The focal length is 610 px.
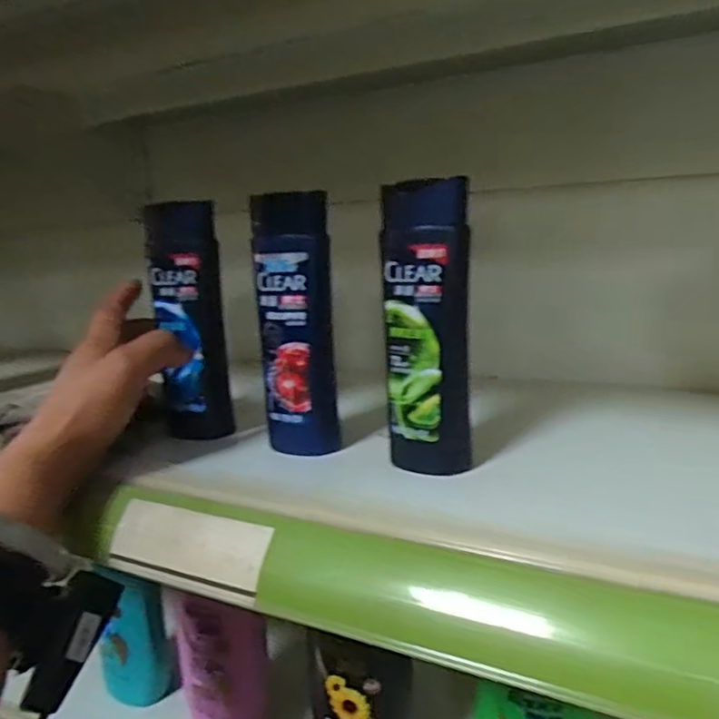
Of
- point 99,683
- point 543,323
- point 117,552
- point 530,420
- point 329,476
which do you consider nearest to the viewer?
point 117,552

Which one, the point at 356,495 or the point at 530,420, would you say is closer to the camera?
the point at 356,495

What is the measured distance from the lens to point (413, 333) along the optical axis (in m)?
0.36

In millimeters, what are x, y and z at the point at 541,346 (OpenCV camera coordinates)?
(177, -13, 594)

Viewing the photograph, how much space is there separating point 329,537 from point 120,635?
0.29 metres

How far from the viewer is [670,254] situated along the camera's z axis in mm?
570

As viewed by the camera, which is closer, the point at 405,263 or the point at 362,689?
the point at 405,263

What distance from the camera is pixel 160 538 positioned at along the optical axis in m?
0.34

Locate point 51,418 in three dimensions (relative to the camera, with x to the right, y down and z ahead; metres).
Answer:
(-0.176, 0.034, 0.348)

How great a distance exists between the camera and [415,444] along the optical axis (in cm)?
37.1

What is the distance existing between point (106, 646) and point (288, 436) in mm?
267

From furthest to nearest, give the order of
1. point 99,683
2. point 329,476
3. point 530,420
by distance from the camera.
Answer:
1. point 99,683
2. point 530,420
3. point 329,476

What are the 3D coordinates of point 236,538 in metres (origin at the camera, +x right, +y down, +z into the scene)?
(-0.065, 0.094, 0.320)

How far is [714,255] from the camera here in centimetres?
55.3

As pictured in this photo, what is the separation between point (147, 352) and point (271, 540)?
0.464ft

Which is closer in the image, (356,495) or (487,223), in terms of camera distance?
(356,495)

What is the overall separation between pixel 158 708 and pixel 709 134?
0.70 metres

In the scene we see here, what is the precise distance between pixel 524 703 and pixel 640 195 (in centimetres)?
45.5

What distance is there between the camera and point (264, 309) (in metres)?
0.41

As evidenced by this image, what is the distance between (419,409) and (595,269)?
1.043 ft

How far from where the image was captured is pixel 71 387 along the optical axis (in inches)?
14.11

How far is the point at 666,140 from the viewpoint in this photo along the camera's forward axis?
0.56 m

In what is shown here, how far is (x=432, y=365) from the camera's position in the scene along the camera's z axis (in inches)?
13.94
